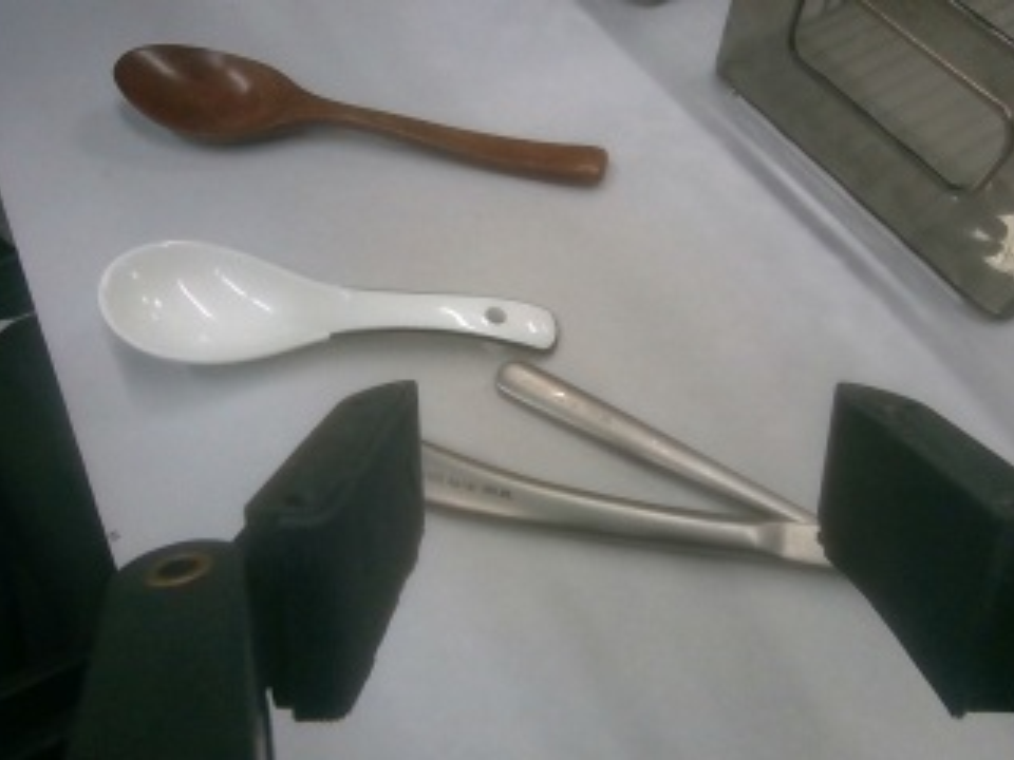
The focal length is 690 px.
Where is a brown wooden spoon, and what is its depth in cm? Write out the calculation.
Pixel: (217, 96)
Endpoints: (116, 79), (607, 161)
Span in the image = √((607 - 116)² + (161 - 79)²) = 498 px
Actual span ≈ 18.0 cm
Distance = focal length · actual span / span in the image = 690 · 18.0 / 498 = 24.9 cm
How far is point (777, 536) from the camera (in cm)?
18.6
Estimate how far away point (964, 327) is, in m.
0.229
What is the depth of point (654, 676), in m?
0.177
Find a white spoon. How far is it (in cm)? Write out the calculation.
Pixel: (204, 305)
Endpoints: (99, 302), (518, 302)
Span in the image = 518 - 99 = 419 px
Actual span ≈ 12.1 cm
Distance = focal length · actual span / span in the image = 690 · 12.1 / 419 = 19.9 cm
